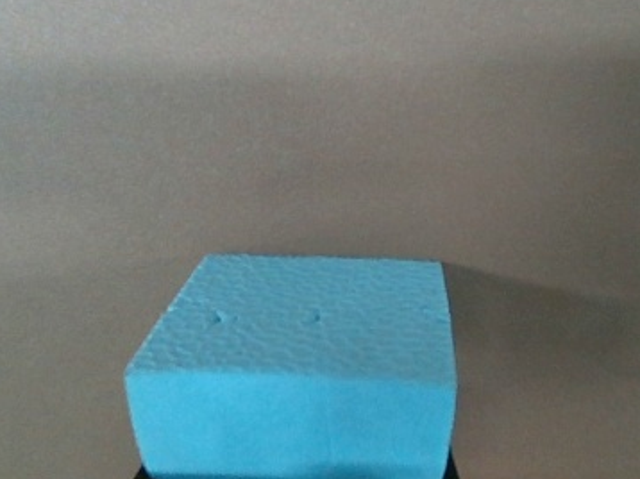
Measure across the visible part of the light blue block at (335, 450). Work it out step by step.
True size ≈ 5.5 cm
Opposite edges: (138, 444), (445, 454)
Size in pixels = sqrt((445 - 138)^2 + (454 - 444)^2) = 307 px
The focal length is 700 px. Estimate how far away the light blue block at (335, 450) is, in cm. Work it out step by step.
Distance from the camera = focal length * true size / size in pixels = 700 * 5.5 / 307 = 12.5 cm
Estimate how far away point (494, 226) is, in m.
0.166
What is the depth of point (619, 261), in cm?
16.6
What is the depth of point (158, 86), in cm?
16.1
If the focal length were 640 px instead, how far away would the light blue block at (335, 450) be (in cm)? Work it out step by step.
Distance from the camera = focal length * true size / size in pixels = 640 * 5.5 / 307 = 11.5 cm
